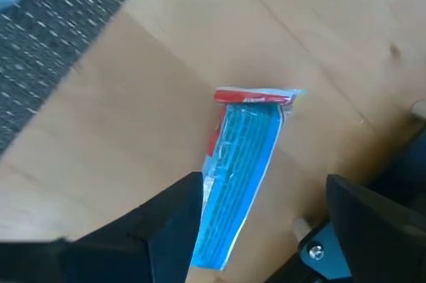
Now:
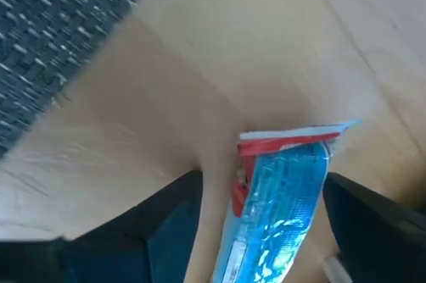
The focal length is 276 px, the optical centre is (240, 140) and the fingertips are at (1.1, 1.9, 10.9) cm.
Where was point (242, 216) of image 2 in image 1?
[213, 154]
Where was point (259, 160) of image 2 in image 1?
[228, 108]
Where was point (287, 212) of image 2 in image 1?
[247, 154]
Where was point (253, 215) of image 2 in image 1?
[221, 154]
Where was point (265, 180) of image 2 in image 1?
[231, 124]
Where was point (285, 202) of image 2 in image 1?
[245, 146]
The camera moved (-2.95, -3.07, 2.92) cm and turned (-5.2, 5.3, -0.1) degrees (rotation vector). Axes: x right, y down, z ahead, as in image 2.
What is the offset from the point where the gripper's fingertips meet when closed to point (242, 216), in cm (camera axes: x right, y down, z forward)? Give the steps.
In image 1: (213, 154)
Lens distortion: small
With the camera's turn undone = (213, 154) rotated by (5.2, -5.3, 0.1) degrees = (187, 129)
Shift in y = 129 - 216 = -87 px
Pixels from centre = 129 - 140 = -11 px
Depth = (focal length * move down - pixels from centre * move ahead) / shift = (276 * (-3.07) - (-11) * 2.92) / (-87) = (-847.32 - (-32.12)) / (-87) = -815.2 / (-87) = 9.4 cm
Right of the camera = (x - centre x) * depth / focal length = (242 - 240) * 9.4 / 276 = 0.1 cm
Down from the camera = (y - centre y) * depth / focal length = (216 - 140) * 9.4 / 276 = 2.6 cm
From the fingertips = (right, down, depth) - fingertips = (0.1, 2.6, 9.4) - (1.1, 1.9, 10.9) = (-1.0, 0.7, -1.5) cm
Between the fingers? yes
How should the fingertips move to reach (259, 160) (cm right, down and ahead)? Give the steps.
In image 1: (228, 108)
Lens distortion: small
With the camera's turn undone = (228, 108) rotated by (5.2, -5.3, 0.1) degrees = (202, 82)
Shift in y = 82 - 160 = -78 px
Pixels from centre = 82 - 140 = -58 px
Depth = (focal length * move down - pixels from centre * move ahead) / shift = (276 * (-3.07) - (-58) * 2.92) / (-78) = (-847.32 - (-169.36)) / (-78) = -677.96 / (-78) = 8.7 cm
Right of the camera = (x - centre x) * depth / focal length = (259 - 240) * 8.7 / 276 = 0.6 cm
Down from the camera = (y - centre y) * depth / focal length = (160 - 140) * 8.7 / 276 = 0.6 cm
From the fingertips = (right, down, depth) - fingertips = (0.6, 0.6, 8.7) - (1.1, 1.9, 10.9) = (-0.5, -1.3, -2.2) cm
Between the fingers? no
